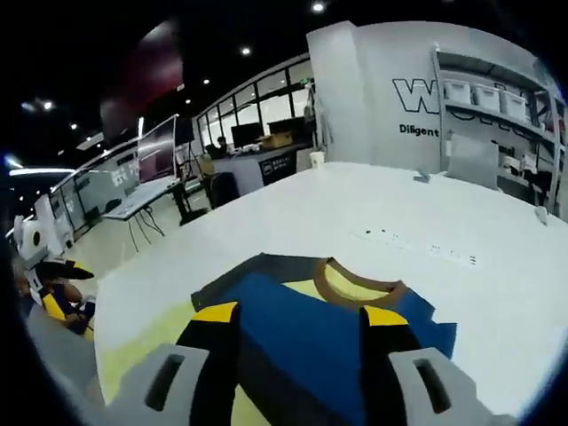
(1) Could you estimate how far the garment seen at (305,328) is from the camera? Answer in a sentence.
Solution: The z-distance from the camera to the garment seen at (305,328) is 0.19 metres.
(2) Depth reading at the spot at pixel (285,90)? Tell me briefly.
Solution: The depth of the spot at pixel (285,90) is 3.21 metres.
(3) What's the distance from my viewpoint to the spot at pixel (278,67)? Answer in a sentence.
Solution: The spot at pixel (278,67) lies at roughly 2.95 metres from the camera.
(4) Estimate the depth separation of the spot at pixel (419,138) relative to the spot at pixel (284,287). Answer in a sentence.
Solution: With the spot at pixel (284,287) set to zero depth, the spot at pixel (419,138) sits at 1.56 metres.
(5) Of the two, the spot at pixel (289,67) and the spot at pixel (357,77), which is closest to the camera? Answer in a sentence.
Solution: Between the spot at pixel (289,67) and the spot at pixel (357,77), the one closer to the camera is the spot at pixel (357,77).
(6) What is the distance between the camera and the spot at pixel (368,215)? Answer in a sentence.
Solution: The photo places the spot at pixel (368,215) at a depth of 0.42 metres.
(7) What's the length of the vector from the spot at pixel (357,77) to the garment seen at (305,328)? Answer in a sentence.
Solution: In the real scene, the spot at pixel (357,77) and the garment seen at (305,328) are separated by 2.58 metres, point to point.
